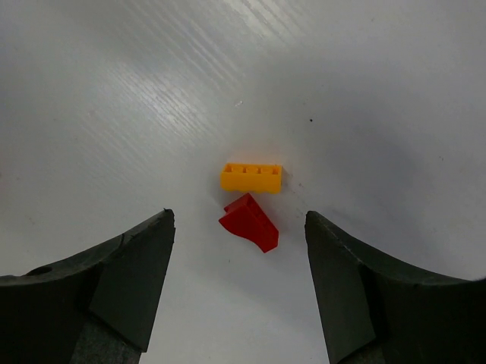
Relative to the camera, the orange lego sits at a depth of 0.16 m.
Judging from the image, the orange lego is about 0.03 m long.
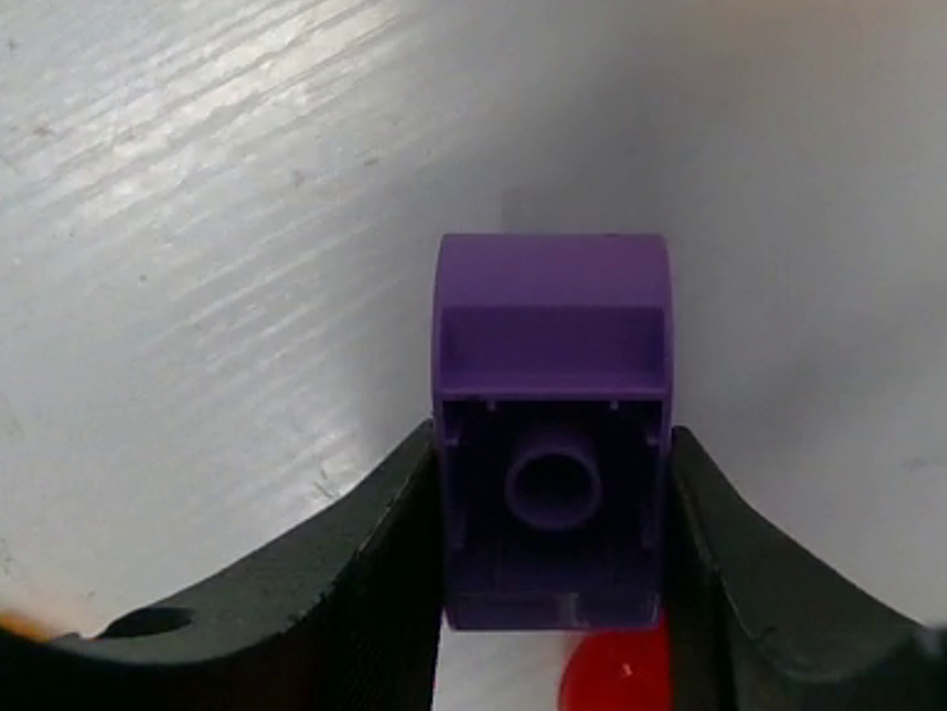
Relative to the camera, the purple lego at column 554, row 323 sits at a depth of 0.12 m.
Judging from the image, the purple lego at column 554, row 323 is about 0.05 m long.
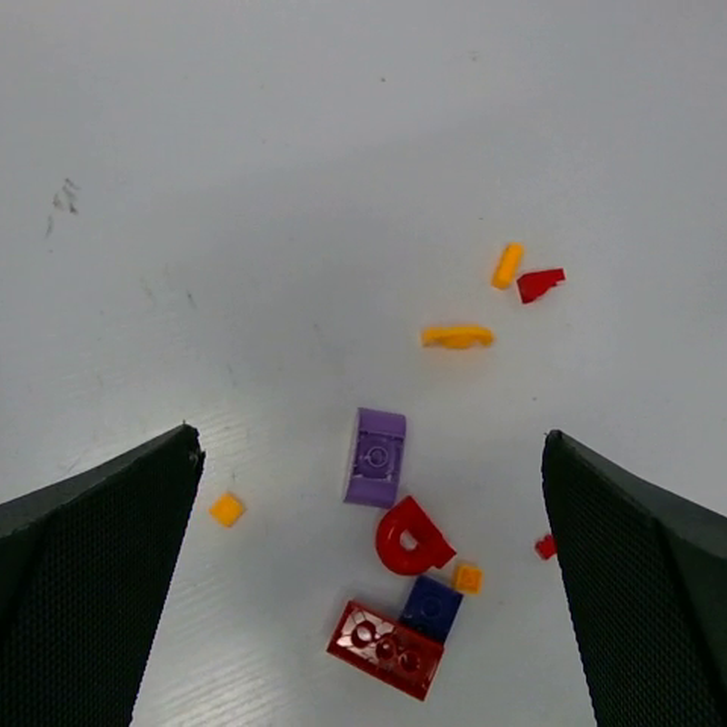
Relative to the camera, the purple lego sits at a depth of 0.38 m.
